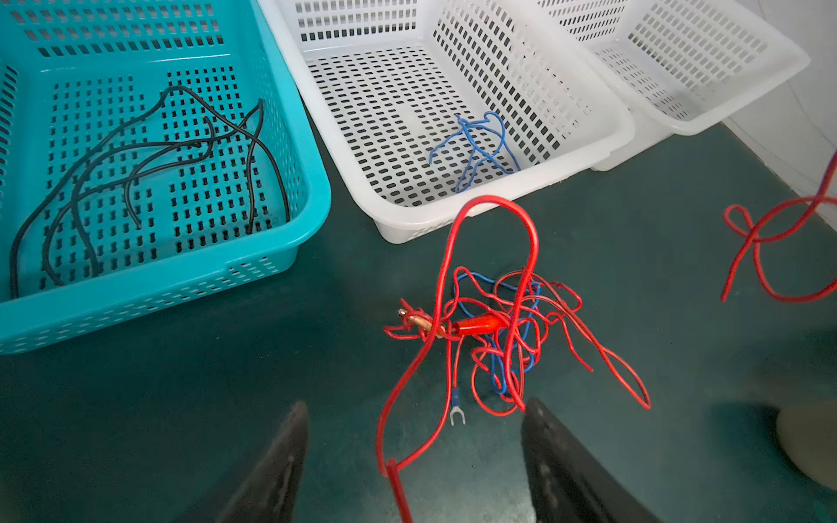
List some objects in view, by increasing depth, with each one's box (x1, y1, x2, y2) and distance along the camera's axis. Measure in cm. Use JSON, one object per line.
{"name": "blue wire", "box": [457, 272, 542, 394], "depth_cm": 25.1}
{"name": "blue wire", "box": [429, 111, 521, 193], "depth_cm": 32.9}
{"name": "white plastic basket", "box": [259, 0, 634, 243], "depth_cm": 37.2}
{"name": "white plastic basket", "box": [523, 0, 810, 169], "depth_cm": 46.8}

